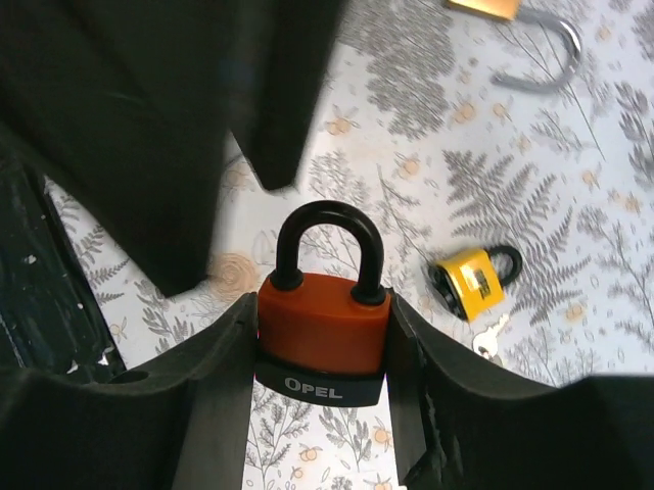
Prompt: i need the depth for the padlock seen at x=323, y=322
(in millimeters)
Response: About 120 mm

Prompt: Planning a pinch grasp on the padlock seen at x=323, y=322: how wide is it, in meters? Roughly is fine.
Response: About 0.04 m

